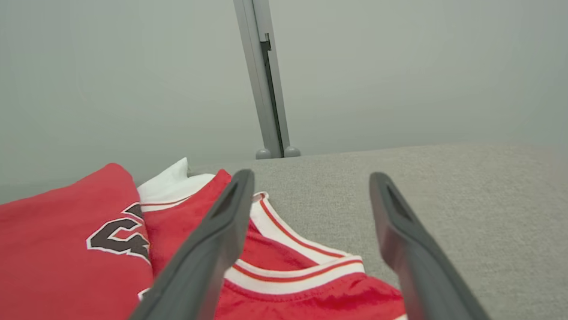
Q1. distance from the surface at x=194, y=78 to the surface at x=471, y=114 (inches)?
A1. Roughly 24.2 inches.

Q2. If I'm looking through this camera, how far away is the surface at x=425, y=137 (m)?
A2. Roughly 0.654 metres.

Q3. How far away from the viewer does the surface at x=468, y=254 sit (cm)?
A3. Roughly 21.2 centimetres.

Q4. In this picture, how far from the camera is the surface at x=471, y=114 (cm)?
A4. Roughly 61.5 centimetres.

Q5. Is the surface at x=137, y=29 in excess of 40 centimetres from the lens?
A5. Yes.

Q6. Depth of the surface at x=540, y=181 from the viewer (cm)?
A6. Roughly 28.1 centimetres.

